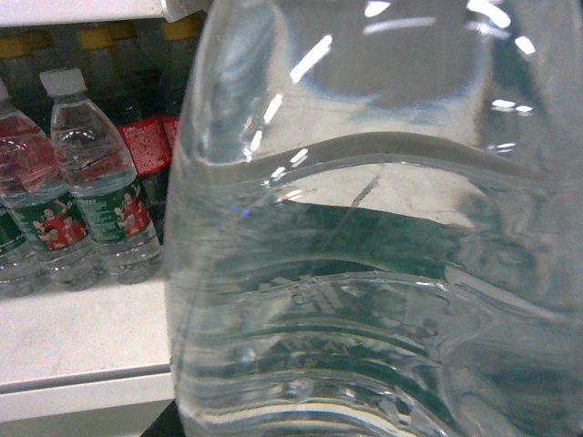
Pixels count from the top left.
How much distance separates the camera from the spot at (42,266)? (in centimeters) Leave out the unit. 40.3
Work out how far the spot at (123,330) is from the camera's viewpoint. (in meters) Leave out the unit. 0.369
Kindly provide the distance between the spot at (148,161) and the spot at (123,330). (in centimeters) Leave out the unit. 18.1
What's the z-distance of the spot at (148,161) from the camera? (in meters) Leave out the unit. 0.397
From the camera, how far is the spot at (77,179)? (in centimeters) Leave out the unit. 33.7
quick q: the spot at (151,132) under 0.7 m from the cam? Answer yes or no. Yes
